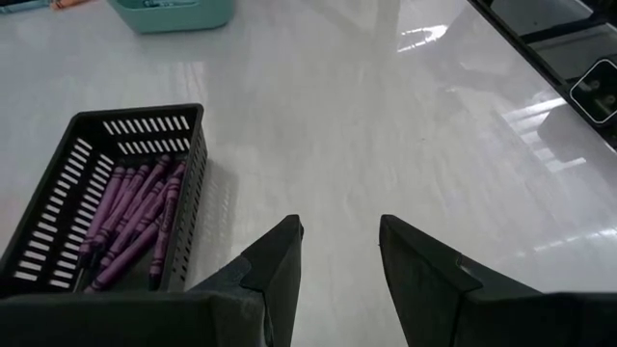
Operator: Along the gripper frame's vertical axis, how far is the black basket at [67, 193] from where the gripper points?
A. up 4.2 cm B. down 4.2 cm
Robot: B. down 4.2 cm
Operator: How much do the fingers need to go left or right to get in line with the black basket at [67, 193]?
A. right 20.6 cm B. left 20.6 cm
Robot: B. left 20.6 cm
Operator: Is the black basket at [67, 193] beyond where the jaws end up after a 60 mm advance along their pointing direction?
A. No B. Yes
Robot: B. Yes
